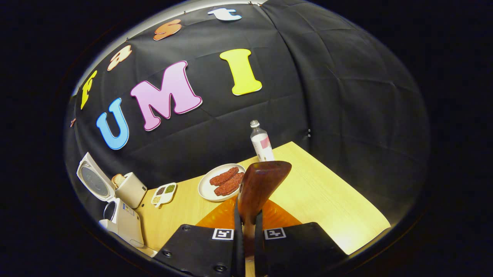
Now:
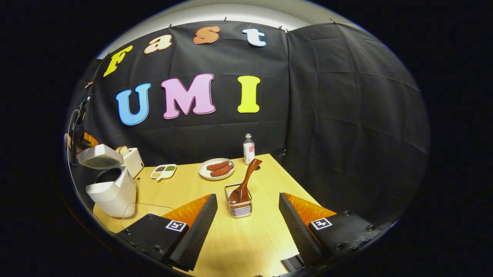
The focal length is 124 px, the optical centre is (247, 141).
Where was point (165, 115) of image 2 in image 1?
[146, 127]
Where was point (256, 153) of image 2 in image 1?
[274, 145]
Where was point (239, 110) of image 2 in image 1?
[235, 92]
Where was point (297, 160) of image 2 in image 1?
[328, 142]
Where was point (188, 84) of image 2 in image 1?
[160, 82]
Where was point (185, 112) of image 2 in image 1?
[167, 116]
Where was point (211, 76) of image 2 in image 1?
[184, 63]
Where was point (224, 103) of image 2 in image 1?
[211, 89]
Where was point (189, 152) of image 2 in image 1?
[189, 162]
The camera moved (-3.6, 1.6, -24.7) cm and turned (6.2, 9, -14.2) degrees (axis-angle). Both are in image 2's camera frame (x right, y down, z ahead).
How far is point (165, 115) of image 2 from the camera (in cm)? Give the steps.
Same point in image 1: (146, 127)
Lens distortion: too large to triangulate
Depth by eye ≈ 67.0 cm
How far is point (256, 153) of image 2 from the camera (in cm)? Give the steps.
Same point in image 1: (274, 145)
Lens distortion: small
Corrected for the turn = (274, 145) rotated by (-6.2, -9, 14.2) degrees = (251, 162)
Parallax in y = 162 − 153 = 9 px, too small to triangulate
Depth by eye ≈ 101.5 cm
